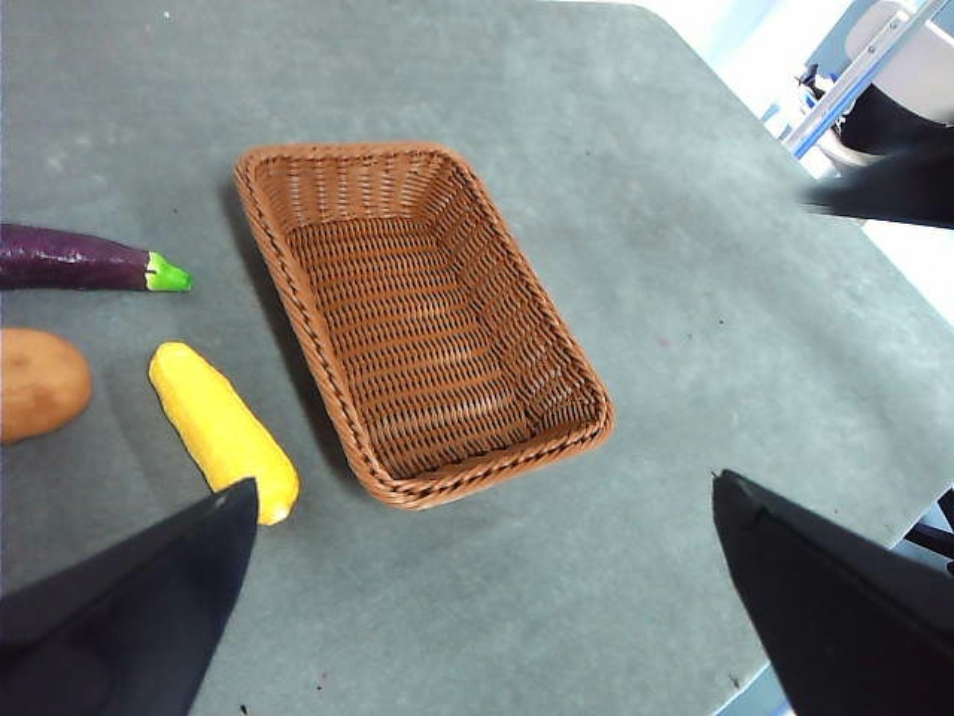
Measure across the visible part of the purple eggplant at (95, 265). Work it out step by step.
True size ≈ 3.5 cm
Opposite edges: (95, 289), (96, 235)
Size in the image = √((96 - 95)² + (289 - 235)²) = 54 px
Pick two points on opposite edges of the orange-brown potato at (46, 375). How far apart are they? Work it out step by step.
True size ≈ 5.4 cm
Opposite edges: (46, 333), (46, 431)
Size in the image = 431 - 333 = 98 px
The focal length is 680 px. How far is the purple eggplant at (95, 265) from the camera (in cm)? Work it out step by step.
Distance from the camera = focal length · true size / size in the image = 680 · 3.5 / 54 = 44.1 cm
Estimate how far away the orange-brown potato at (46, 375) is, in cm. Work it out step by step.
Distance from the camera = focal length · true size / size in the image = 680 · 5.4 / 98 = 37.5 cm
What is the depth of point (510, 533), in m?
0.46
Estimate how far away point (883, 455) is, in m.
0.65
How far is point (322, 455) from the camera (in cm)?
44.6
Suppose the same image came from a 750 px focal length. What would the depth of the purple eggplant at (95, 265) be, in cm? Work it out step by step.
Distance from the camera = focal length · true size / size in the image = 750 · 3.5 / 54 = 48.6 cm
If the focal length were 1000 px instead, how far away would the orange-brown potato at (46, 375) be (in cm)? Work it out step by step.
Distance from the camera = focal length · true size / size in the image = 1000 · 5.4 / 98 = 55.1 cm
